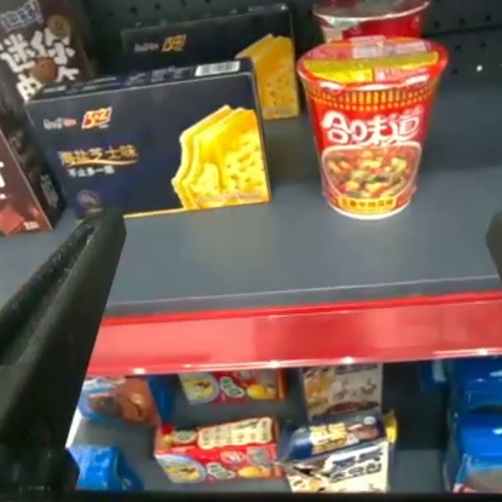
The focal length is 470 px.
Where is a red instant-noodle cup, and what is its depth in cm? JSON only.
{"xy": [360, 12], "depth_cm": 37.5}
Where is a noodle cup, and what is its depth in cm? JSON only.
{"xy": [370, 76], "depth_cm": 27.0}
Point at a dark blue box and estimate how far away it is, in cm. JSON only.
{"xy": [150, 136], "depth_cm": 32.3}
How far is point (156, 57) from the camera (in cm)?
43.3
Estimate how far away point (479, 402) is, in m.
0.51
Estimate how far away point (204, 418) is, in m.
0.61
